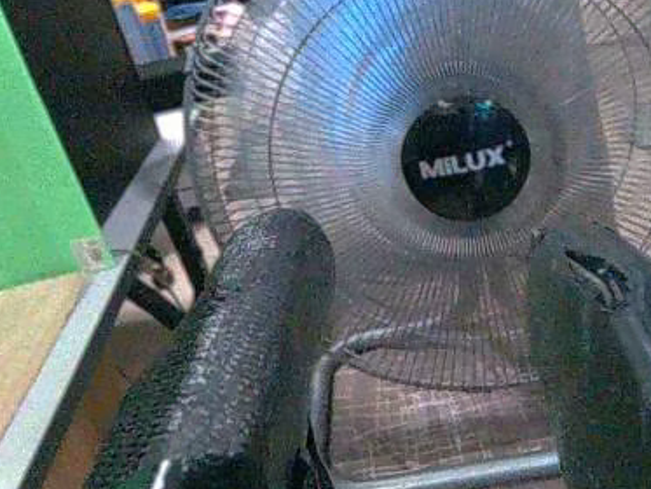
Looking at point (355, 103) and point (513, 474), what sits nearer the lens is point (355, 103).
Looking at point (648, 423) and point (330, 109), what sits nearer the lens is point (648, 423).
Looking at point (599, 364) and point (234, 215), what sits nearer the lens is point (599, 364).
